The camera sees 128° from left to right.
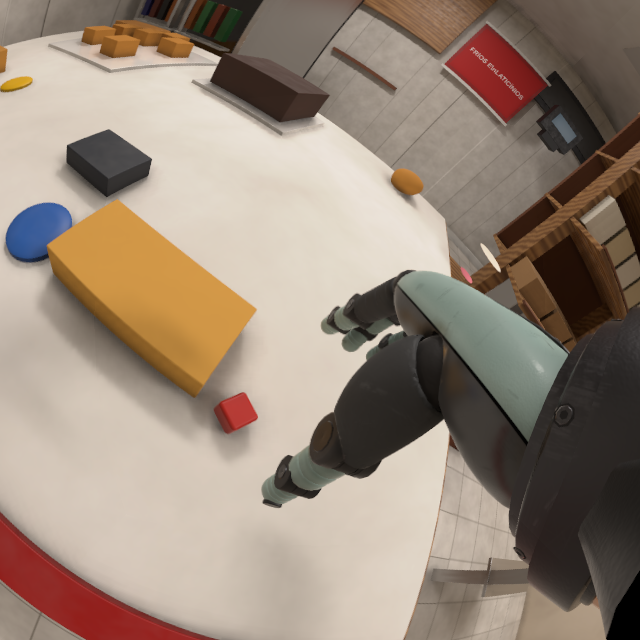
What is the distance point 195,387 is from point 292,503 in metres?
0.163

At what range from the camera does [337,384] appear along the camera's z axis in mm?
385

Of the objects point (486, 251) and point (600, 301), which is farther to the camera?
point (600, 301)

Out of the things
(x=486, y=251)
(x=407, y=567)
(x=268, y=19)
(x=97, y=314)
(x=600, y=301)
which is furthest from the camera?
(x=600, y=301)

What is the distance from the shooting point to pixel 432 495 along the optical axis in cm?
37.5

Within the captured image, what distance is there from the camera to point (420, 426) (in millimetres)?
74

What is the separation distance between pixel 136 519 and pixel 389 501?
311 millimetres

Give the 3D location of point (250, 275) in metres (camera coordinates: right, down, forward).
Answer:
(-0.098, -0.063, 0.394)

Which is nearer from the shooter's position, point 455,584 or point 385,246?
point 385,246

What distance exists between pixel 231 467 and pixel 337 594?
20.5 centimetres

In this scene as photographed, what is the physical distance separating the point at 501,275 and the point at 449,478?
4.163ft

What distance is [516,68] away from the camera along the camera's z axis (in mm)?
1879

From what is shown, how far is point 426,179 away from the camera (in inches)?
135.68

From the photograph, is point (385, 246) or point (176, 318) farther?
point (385, 246)

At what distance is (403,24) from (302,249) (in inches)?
151.24

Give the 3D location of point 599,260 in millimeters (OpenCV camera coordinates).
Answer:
(1089, -232, 723)

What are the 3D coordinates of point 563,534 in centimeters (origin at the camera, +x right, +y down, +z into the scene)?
(3.4, 3.0, 2.2)

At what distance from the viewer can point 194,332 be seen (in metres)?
0.258

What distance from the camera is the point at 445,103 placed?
264.8cm

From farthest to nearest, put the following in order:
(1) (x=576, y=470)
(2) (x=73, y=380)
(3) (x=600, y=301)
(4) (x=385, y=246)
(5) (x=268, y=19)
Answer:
(3) (x=600, y=301), (5) (x=268, y=19), (4) (x=385, y=246), (2) (x=73, y=380), (1) (x=576, y=470)

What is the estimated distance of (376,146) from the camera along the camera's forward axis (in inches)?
132.68

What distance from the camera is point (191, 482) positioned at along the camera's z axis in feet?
0.743

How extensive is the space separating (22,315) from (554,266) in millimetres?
2056
